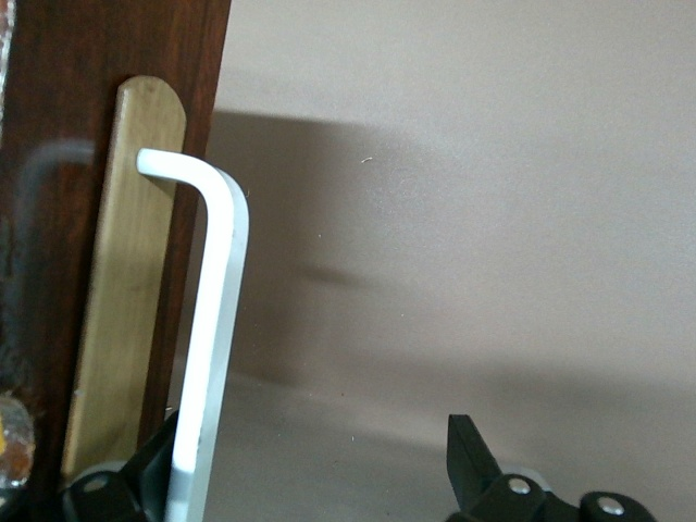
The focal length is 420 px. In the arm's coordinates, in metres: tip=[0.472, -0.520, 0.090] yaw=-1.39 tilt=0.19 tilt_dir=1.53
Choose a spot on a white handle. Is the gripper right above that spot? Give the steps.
White handle: at (223, 196)
Where the gripper would land: (365, 358)
Offset right in the image ~ -0.011 m
Offset up in the image ~ 0.083 m
Image right, in the arm's axes = (cos(yaw), sin(yaw)) = (cos(-1.39), sin(-1.39)) = (0.180, -0.984)
Image up, in the arm's axes = (-sin(yaw), cos(yaw)) = (0.984, 0.180)
Move = offset right * image right + offset up * image up = -0.011 * (0.180, -0.984) + 0.083 * (0.984, 0.180) = (0.080, 0.026) m
Goal = tip + move = (0.472, -0.520) + (0.080, 0.026) = (0.552, -0.494) m
Length of the move = sqrt(0.080**2 + 0.026**2) = 0.084 m
Lined up (within 0.02 m)? 0.084 >= 0.02, so no
